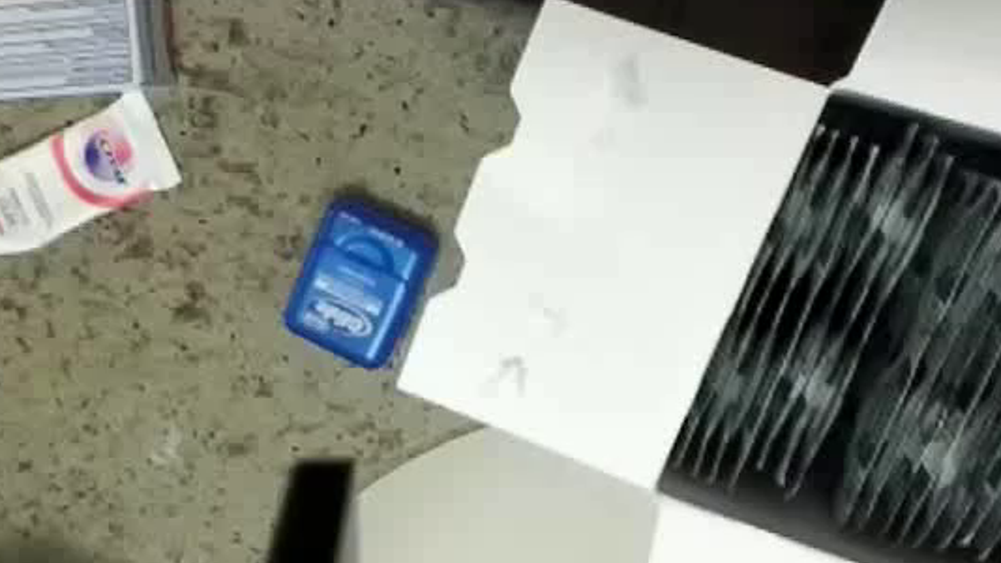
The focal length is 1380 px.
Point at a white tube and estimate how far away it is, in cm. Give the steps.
Pixel: (83, 171)
Endpoints: (19, 150), (58, 235)
Size in pixels = √((58 - 19)² + (235 - 150)²) = 94 px
True size ≈ 3.3 cm
Depth = focal length × true size / size in pixels = 1380 × 3.3 / 94 = 48.4 cm
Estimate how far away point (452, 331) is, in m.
0.301
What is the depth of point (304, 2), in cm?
47.1
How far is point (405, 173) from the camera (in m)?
0.470
